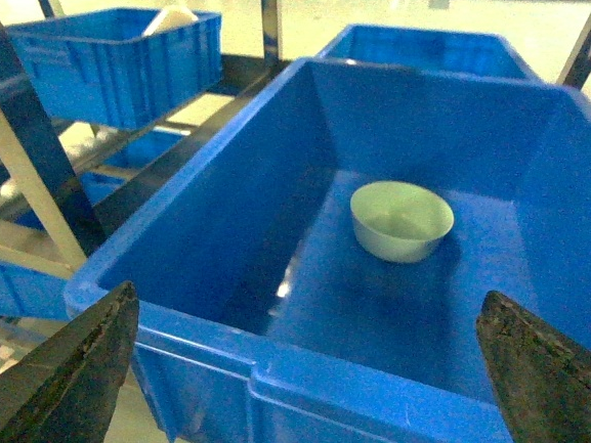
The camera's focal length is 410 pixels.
the deep blue crate approach depth from the fingertips (meters):
0.038
gripper lateral delta to the deep blue crate (meters; use signs: + is right):
-0.009
hand-cam up/down offset from the gripper's centerline to the deep blue crate (meters; positive means down):
+0.081
